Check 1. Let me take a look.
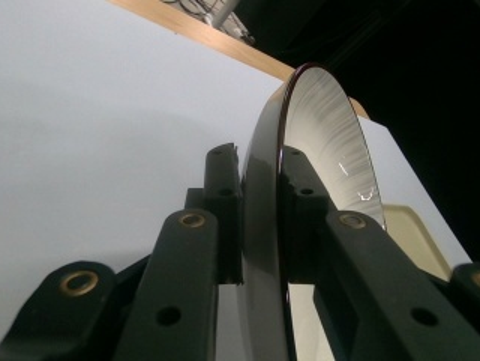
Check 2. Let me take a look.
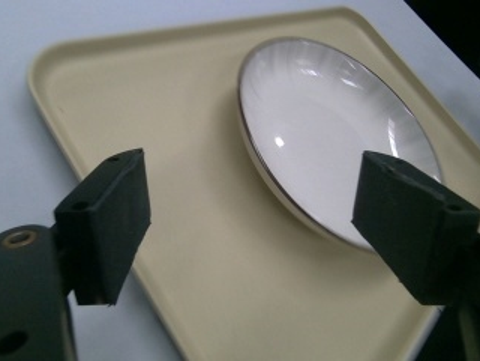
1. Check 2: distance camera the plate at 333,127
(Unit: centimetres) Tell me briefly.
It's roughly 29 cm from the lens.
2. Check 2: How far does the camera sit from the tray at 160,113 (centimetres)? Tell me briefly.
About 21 cm.
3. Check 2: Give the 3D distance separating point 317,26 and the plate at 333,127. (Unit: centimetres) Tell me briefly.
It comes to 14 cm.
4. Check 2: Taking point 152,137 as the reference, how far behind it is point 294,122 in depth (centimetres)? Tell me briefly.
7 cm behind.
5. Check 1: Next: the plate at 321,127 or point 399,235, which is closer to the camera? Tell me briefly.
The plate at 321,127 is in front.
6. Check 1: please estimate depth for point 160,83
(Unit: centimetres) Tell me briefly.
Its depth is about 31 cm.
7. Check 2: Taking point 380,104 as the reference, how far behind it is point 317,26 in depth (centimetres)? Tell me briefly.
Roughly 5 cm farther from the camera.
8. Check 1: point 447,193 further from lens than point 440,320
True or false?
True
